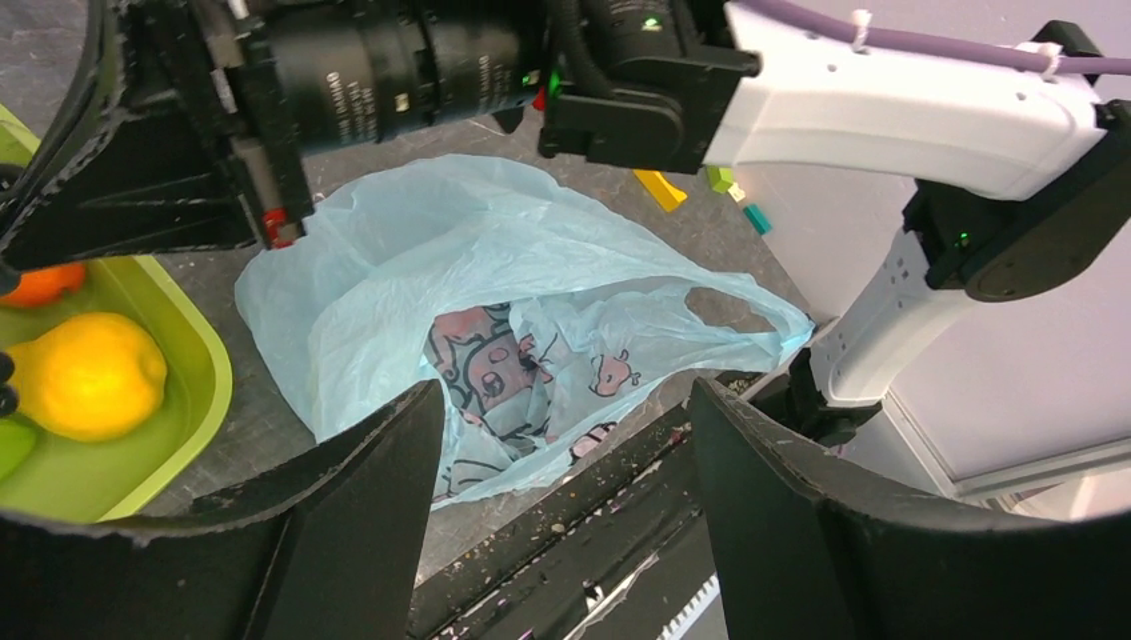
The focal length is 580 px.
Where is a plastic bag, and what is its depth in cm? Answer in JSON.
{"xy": [458, 236], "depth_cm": 38.1}
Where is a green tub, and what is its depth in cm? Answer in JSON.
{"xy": [80, 483], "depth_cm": 33.6}
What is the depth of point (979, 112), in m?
0.26
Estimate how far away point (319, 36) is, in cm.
19.3
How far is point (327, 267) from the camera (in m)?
0.40
